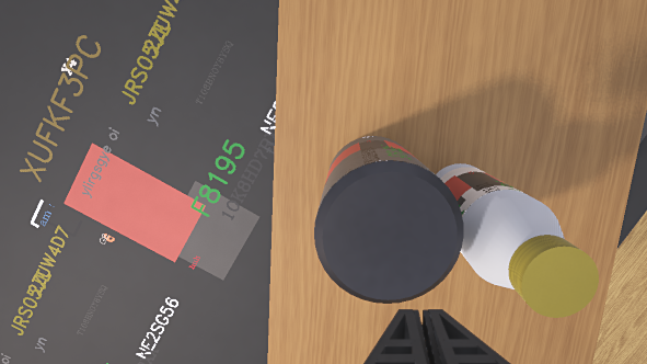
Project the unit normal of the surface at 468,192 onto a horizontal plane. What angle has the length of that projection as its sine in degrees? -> 90 degrees
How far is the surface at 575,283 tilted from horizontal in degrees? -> 0 degrees
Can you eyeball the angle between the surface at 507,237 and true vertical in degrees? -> 21 degrees
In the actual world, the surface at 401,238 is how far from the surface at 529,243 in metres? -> 0.05 metres
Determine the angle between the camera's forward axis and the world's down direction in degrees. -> 13 degrees
